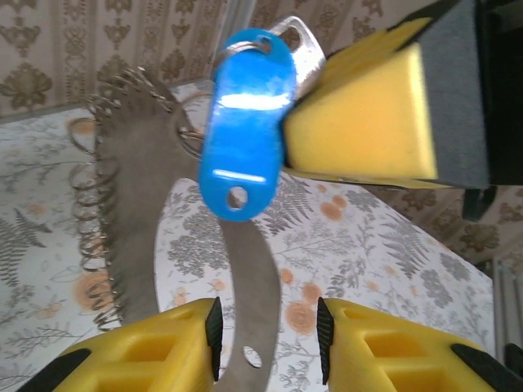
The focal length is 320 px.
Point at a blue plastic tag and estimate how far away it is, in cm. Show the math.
Location: (255, 82)
Opposite edges: (232, 221), (264, 30)
Apparent span = √((264 − 232)² + (221 − 30)²) = 194 px
Real span ≈ 4.8 cm
Distance = focal length × real span ÷ apparent span = 320 × 4.8 ÷ 194 = 7.9 cm
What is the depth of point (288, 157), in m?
0.088
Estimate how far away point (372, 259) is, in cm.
49.5
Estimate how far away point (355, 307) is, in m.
0.082
